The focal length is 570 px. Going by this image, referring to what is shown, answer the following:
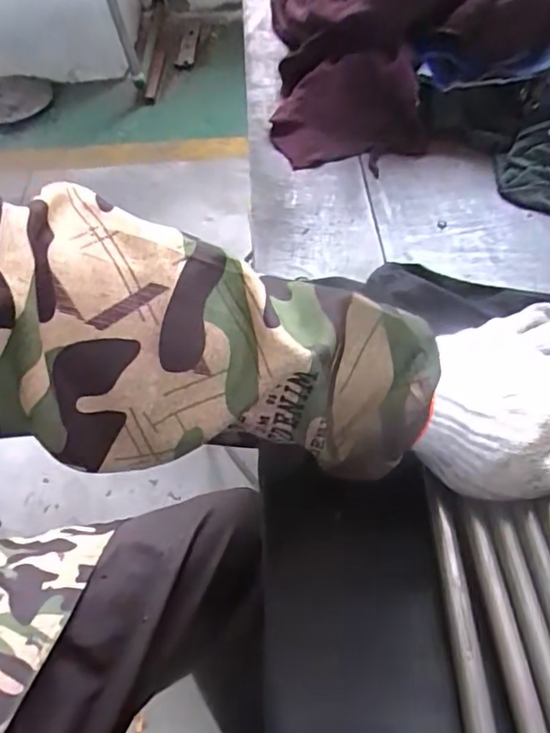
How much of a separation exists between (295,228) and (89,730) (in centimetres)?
42.0

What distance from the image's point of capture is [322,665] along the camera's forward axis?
0.943ft

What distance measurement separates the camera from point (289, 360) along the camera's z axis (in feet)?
0.80

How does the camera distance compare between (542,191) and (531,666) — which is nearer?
(531,666)

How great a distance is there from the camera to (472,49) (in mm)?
547

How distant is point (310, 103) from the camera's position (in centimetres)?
56.9

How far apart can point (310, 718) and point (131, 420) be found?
0.17m

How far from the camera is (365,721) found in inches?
10.60

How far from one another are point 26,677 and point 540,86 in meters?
0.65

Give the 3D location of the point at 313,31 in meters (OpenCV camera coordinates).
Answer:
(0.041, -0.356, 0.598)

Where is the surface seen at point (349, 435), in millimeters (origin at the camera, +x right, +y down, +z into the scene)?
(38, 35, 288)

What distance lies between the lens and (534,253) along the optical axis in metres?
0.45

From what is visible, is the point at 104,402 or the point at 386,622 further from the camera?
the point at 386,622

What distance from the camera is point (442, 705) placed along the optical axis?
0.27 meters

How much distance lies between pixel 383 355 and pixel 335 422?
43 millimetres

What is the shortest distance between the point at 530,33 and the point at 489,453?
1.498ft

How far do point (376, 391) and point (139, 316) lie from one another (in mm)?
117

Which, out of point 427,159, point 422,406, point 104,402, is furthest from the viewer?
point 427,159

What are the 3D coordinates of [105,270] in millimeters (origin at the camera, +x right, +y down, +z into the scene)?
(-68, -38, 228)

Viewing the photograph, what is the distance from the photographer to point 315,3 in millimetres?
612

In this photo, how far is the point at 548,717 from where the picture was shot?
0.27 meters

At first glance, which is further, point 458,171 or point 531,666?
point 458,171

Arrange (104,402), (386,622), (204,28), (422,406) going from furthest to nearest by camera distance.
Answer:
(204,28) > (386,622) > (422,406) > (104,402)
